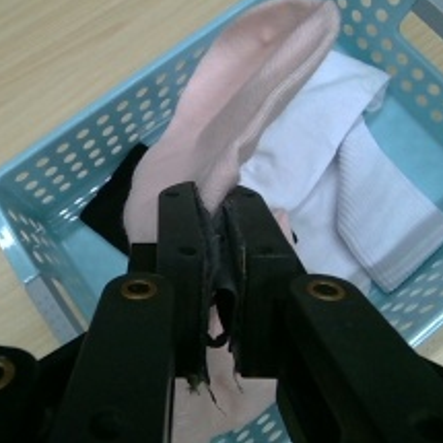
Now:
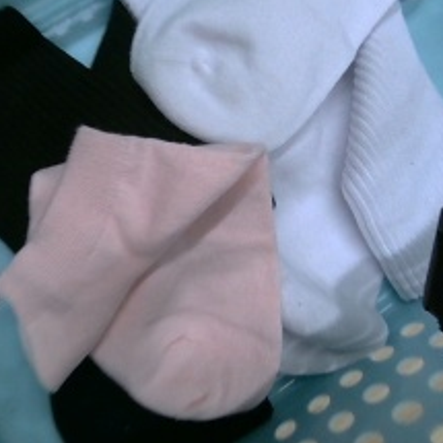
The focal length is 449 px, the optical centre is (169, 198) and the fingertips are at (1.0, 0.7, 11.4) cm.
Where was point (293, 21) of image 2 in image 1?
[296, 139]
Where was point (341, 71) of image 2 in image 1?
[327, 161]
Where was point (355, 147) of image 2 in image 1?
[342, 203]
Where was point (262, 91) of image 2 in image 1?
[282, 178]
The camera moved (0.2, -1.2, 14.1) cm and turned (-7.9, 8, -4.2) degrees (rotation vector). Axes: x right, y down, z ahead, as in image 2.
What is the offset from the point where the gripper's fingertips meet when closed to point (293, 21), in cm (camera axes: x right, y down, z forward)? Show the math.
Same point in image 1: (296, 139)
Lens distortion: small
With the camera's turn undone = (296, 139) rotated by (7.9, -8, 4.2) degrees = (239, 84)
Disparity in y = 84 - 21 = 63 px
Pixels from centre = 84 - 198 = -114 px
Depth = (focal length * move down - pixels from centre * move ahead) / disparity = (449 * (-1.2) - (-114) * 14.1) / 63 = (-538.8 - (-1607.4)) / 63 = 1068.6 / 63 = 17.0 cm
Right of the camera = (x - centre x) * depth / focal length = (293 - 169) * 17.0 / 449 = 4.7 cm
Down from the camera = (y - centre y) * depth / focal length = (21 - 198) * 17.0 / 449 = -6.7 cm
Offset = (right, down, depth) - fingertips = (4.7, -6.7, 17.0) - (1.0, 0.7, 11.4) = (3.7, -7.4, 5.6) cm
Between the fingers? no
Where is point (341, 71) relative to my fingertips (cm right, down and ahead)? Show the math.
Same point in image 1: (327, 161)
Lens distortion: small
With the camera's turn undone = (327, 161) rotated by (7.9, -8, 4.2) degrees = (266, 110)
Disparity in x = 266 - 341 = -75 px
Pixels from centre = 266 - 169 = 97 px
Depth = (focal length * move right - pixels from centre * move ahead) / disparity = (449 * 0.2 - 97 * 14.1) / (-75) = (89.8 - 1367.7) / (-75) = -1277.9 / (-75) = 17.0 cm
Right of the camera = (x - centre x) * depth / focal length = (341 - 169) * 17.0 / 449 = 6.5 cm
Down from the camera = (y - centre y) * depth / focal length = (71 - 198) * 17.0 / 449 = -4.8 cm
Offset = (right, down, depth) - fingertips = (6.5, -4.8, 17.0) - (1.0, 0.7, 11.4) = (5.5, -5.5, 5.6) cm
Between the fingers? no
